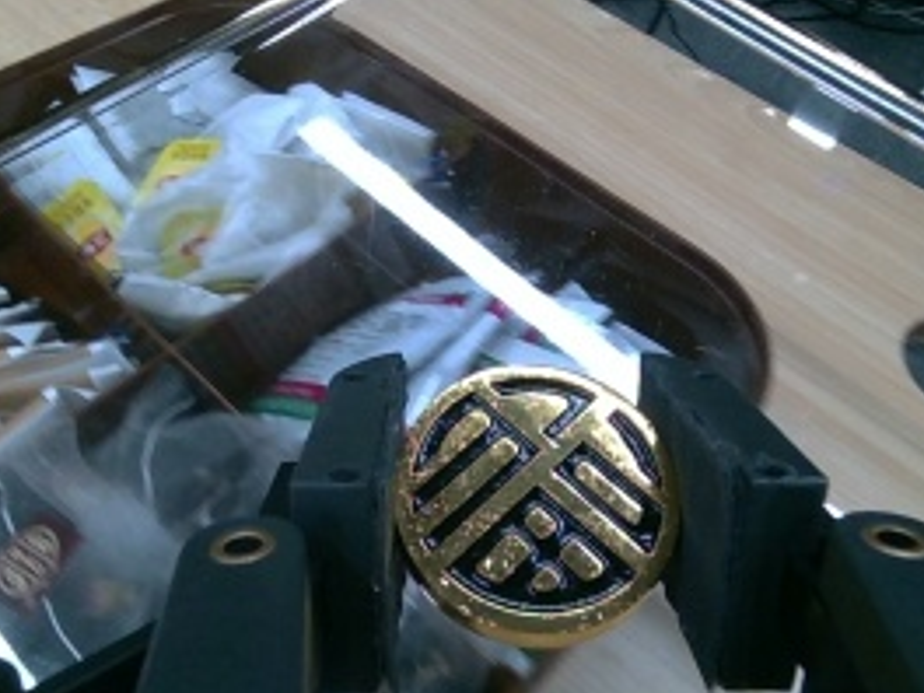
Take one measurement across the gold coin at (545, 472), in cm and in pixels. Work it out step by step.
True size ≈ 3.4 cm
Edge pixels: (491, 636), (578, 377)
Size in the image = √((578 - 491)² + (636 - 377)²) = 273 px
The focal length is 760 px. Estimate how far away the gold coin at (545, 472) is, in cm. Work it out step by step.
Depth = focal length × true size / size in the image = 760 × 3.4 / 273 = 9.5 cm
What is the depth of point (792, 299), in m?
0.30
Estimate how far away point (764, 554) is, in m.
0.07
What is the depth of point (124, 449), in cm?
18.7
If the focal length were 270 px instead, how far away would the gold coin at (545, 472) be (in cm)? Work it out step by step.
Depth = focal length × true size / size in the image = 270 × 3.4 / 273 = 3.4 cm
